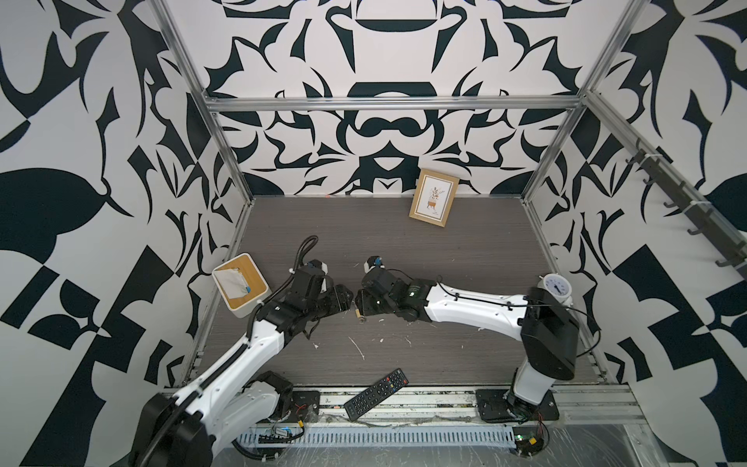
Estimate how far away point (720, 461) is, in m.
0.582
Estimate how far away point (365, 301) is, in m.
0.736
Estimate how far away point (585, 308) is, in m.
0.954
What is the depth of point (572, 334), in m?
0.488
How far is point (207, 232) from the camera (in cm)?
100.1
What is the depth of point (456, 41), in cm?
82.8
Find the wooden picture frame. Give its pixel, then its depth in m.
(432, 193), 1.118 m
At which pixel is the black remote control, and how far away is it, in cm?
(360, 405), 74.0 cm
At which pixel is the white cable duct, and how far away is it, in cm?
(303, 436), 71.4 cm
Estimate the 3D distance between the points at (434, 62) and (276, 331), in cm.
84.2
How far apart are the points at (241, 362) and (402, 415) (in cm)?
46.7
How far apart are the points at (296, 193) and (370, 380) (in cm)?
80.3
